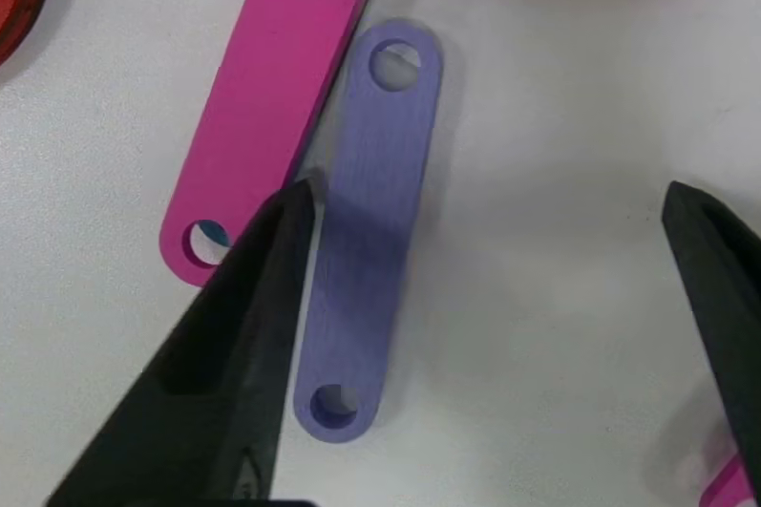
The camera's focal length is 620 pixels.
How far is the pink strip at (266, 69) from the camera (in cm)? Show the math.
Physical size ~ 2.0 cm
Endpoints: (225, 53), (325, 93)
Apparent size = sqrt((325 - 225)**2 + (93 - 53)**2) = 108 px
Distance from the camera = focal length * physical size / apparent size = 620 * 2.0 / 108 = 11.5 cm
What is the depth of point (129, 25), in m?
0.13
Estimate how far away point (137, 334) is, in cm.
13.5
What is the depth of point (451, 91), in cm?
12.7
